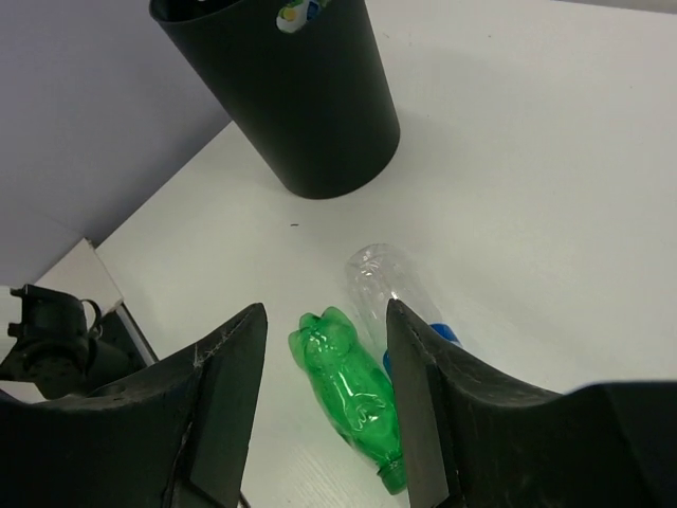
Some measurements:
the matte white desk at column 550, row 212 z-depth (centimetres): 40
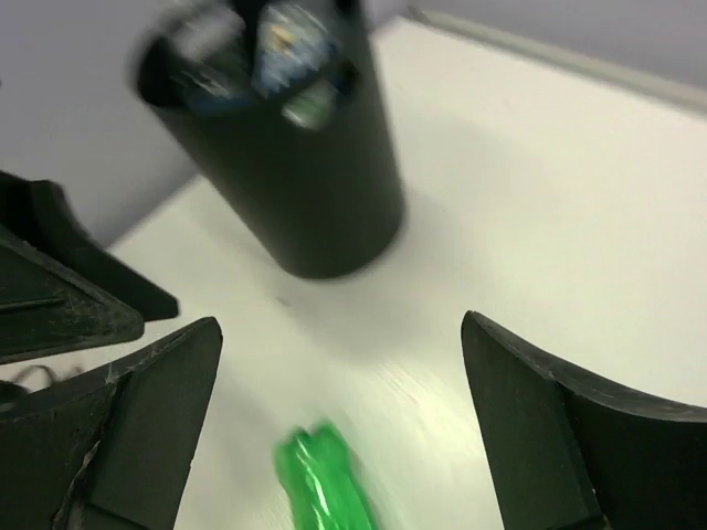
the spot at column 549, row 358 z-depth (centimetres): 10
